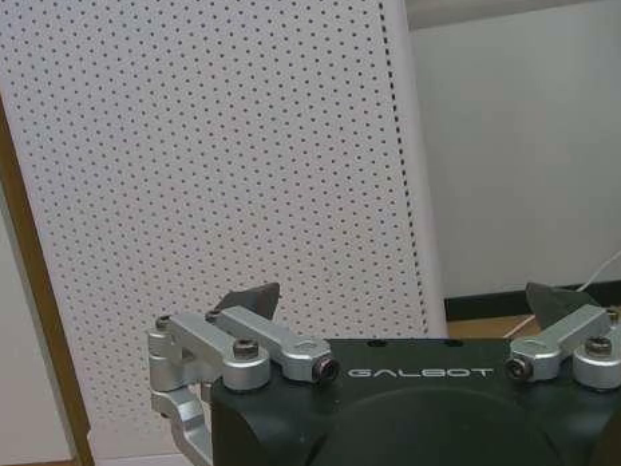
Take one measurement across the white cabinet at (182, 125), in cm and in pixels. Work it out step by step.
Physical size ≈ 54.0 cm
Edges: (19, 153), (412, 87)
Apparent size = √((412 − 19)² + (153 − 87)²) = 399 px
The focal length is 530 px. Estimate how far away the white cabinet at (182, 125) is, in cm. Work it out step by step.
Distance from the camera = focal length × physical size ÷ apparent size = 530 × 54.0 ÷ 399 = 71.7 cm
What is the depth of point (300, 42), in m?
0.655
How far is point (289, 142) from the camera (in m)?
0.680
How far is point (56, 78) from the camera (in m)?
0.688
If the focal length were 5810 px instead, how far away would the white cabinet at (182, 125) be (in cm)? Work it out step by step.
Distance from the camera = focal length × physical size ÷ apparent size = 5810 × 54.0 ÷ 399 = 786.3 cm
